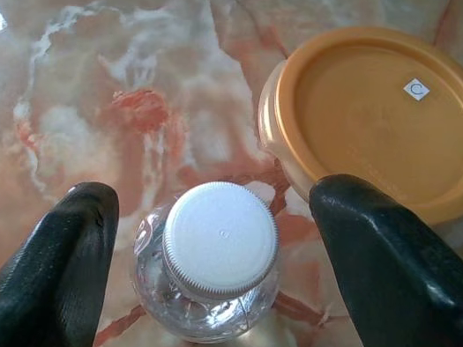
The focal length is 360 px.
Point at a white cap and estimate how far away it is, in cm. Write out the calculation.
Pixel: (220, 246)
Opposite edges: (220, 182), (220, 299)
Size in the image = 299 - 182 = 117 px
Real size ≈ 2.9 cm
Distance from the camera = focal length * real size / size in the image = 360 * 2.9 / 117 = 8.9 cm
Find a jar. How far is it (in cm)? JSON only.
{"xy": [205, 269], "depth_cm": 8.4}
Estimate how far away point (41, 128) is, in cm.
24.9
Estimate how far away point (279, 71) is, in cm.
21.5
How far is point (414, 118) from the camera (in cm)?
21.0
